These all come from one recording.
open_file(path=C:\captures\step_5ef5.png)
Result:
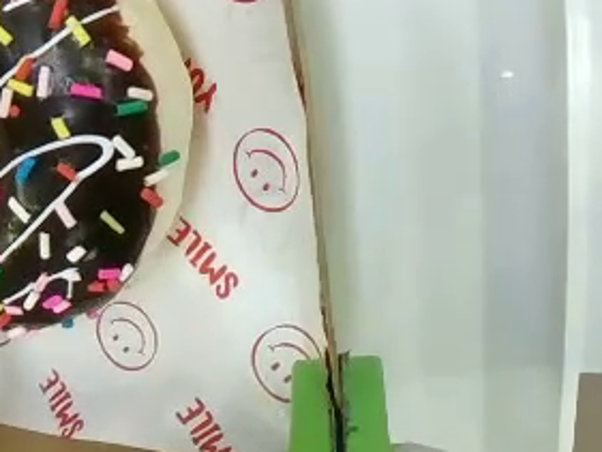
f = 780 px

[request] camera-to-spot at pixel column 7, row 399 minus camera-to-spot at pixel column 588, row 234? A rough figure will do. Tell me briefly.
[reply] By about 60 millimetres.
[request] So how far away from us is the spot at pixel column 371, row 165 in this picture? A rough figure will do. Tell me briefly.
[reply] 163 millimetres from the camera.
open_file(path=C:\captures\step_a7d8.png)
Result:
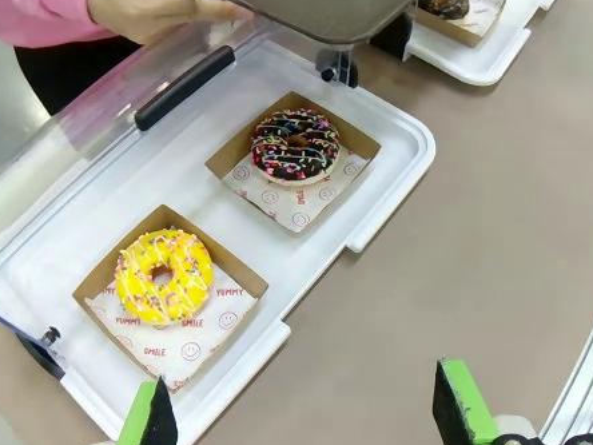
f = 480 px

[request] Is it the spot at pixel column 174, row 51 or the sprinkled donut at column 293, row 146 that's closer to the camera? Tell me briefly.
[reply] Looks like the spot at pixel column 174, row 51.
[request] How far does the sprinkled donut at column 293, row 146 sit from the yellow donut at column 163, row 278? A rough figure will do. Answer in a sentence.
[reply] That's roughly 188 millimetres.
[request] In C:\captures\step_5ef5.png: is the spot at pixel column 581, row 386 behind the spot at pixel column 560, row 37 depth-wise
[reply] Yes.
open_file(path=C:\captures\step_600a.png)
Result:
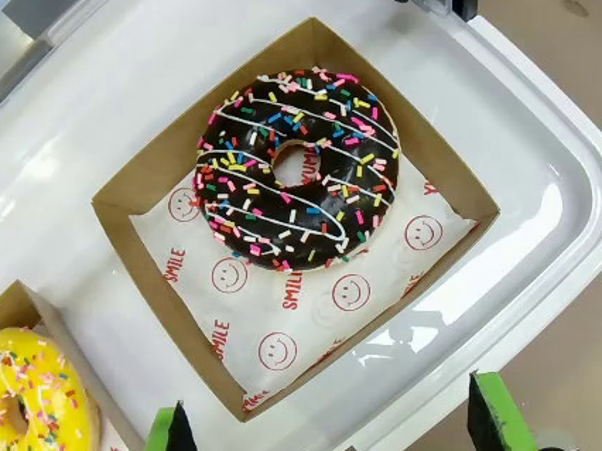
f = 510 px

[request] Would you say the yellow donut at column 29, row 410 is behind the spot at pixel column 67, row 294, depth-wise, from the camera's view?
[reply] No.
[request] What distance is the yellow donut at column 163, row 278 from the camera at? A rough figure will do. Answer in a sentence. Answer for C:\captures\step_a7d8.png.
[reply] Its depth is about 437 millimetres.
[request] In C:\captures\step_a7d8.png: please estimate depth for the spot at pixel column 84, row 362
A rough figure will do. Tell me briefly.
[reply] 408 millimetres.
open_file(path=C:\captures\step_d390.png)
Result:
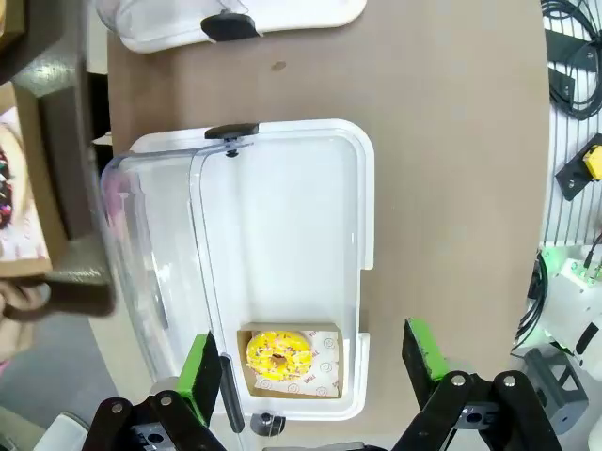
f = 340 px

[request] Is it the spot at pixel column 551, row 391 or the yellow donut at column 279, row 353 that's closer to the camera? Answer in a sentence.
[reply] I'd say the yellow donut at column 279, row 353.
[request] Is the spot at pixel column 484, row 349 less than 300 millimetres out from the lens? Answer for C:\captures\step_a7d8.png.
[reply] No.
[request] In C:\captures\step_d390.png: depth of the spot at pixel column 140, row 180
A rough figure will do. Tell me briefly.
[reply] Maybe 419 millimetres.
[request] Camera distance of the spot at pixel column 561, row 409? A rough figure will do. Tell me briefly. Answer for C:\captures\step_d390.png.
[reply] 1179 millimetres, roughly.
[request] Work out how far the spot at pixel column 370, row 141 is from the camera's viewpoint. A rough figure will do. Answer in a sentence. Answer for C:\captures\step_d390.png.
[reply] It's about 361 millimetres away.
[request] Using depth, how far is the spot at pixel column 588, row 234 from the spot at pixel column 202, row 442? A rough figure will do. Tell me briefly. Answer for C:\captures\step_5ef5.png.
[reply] About 104 millimetres, straight-line.
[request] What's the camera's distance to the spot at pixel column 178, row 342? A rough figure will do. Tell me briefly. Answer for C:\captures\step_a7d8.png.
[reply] Somewhere near 428 millimetres.
